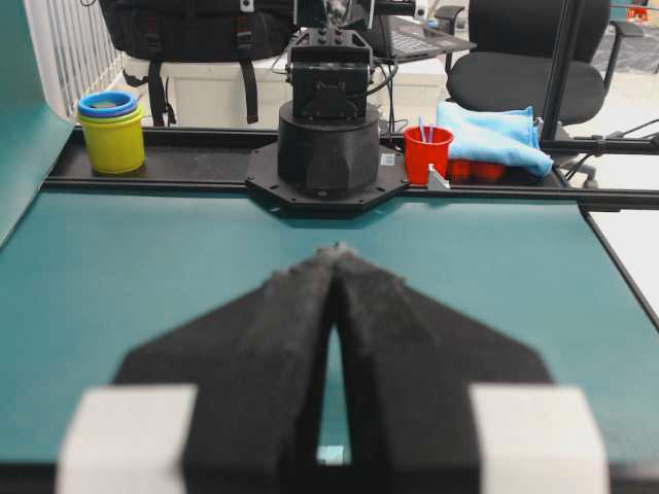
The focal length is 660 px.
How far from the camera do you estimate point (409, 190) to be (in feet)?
2.774

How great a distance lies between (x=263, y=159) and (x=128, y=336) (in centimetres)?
35.8

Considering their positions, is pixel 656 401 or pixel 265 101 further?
pixel 265 101

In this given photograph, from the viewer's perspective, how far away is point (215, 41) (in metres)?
1.614

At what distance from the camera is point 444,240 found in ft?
2.491

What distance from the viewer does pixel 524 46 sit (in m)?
2.346

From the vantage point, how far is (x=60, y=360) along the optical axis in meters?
0.565

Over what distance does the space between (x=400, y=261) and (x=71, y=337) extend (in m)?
0.342

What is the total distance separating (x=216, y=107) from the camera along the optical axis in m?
2.629

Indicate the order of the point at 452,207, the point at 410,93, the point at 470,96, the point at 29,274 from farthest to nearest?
1. the point at 410,93
2. the point at 470,96
3. the point at 452,207
4. the point at 29,274

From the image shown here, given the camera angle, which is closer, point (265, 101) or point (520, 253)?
point (520, 253)

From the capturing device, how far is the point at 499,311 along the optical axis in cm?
63.9

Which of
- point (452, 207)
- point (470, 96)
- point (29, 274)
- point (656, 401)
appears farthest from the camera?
point (470, 96)

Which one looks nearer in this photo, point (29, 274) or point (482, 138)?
point (29, 274)

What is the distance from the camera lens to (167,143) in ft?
3.217

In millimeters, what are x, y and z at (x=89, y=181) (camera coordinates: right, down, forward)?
(-298, -80, 855)

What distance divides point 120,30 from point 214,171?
922 mm

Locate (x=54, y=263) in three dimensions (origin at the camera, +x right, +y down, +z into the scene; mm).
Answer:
(-282, 23, 700)

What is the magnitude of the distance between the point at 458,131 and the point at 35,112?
0.561 metres

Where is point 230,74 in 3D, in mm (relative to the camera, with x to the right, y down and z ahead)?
(-342, -659, 2561)

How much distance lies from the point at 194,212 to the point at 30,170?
20.7 centimetres

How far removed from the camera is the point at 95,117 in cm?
82.9

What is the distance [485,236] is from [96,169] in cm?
51.9
